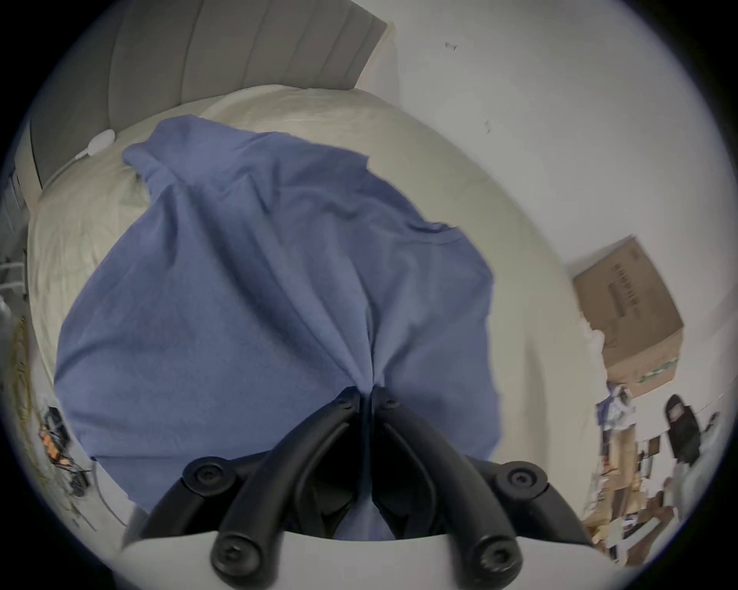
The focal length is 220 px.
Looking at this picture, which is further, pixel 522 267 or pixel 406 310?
pixel 522 267

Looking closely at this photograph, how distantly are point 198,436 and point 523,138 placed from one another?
1193 millimetres

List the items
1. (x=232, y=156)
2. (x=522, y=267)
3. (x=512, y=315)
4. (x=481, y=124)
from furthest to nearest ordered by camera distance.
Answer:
(x=481, y=124) > (x=522, y=267) > (x=512, y=315) > (x=232, y=156)

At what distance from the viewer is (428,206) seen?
0.319 metres

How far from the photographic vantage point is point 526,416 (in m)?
0.223

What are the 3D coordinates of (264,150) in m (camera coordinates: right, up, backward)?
(-0.125, 0.174, -0.204)

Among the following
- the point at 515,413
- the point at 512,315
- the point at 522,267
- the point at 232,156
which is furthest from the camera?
the point at 522,267

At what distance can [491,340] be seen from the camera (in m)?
0.247

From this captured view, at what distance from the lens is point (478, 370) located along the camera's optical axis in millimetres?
213

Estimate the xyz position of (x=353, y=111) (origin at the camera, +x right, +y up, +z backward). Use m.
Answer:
(-0.040, 0.478, -0.435)

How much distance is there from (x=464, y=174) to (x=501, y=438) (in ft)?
2.110

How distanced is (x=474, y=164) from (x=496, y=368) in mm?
840

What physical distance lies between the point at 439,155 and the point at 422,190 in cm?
31.6

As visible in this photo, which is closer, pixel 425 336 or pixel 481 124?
pixel 425 336

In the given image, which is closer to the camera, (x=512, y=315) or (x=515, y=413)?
(x=515, y=413)

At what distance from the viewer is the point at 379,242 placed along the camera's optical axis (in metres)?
0.226

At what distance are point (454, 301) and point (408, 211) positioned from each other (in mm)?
126

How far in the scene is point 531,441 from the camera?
0.209 m

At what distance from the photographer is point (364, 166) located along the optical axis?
24.8 centimetres

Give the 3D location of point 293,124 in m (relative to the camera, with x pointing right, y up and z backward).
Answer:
(-0.128, 0.291, -0.282)

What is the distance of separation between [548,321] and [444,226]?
13.70 inches

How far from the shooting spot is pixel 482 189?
21.81 inches

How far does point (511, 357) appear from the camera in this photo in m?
0.255
